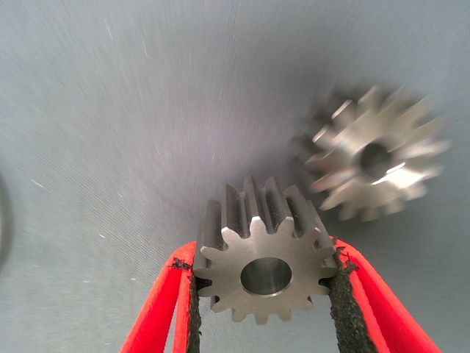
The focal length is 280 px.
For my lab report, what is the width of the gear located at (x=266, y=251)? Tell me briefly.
A grasp on the gear located at (x=266, y=251) requires a jaw opening of about 3.7 centimetres.
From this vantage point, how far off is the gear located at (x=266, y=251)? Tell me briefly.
The camera is separated from the gear located at (x=266, y=251) by 7.7 centimetres.
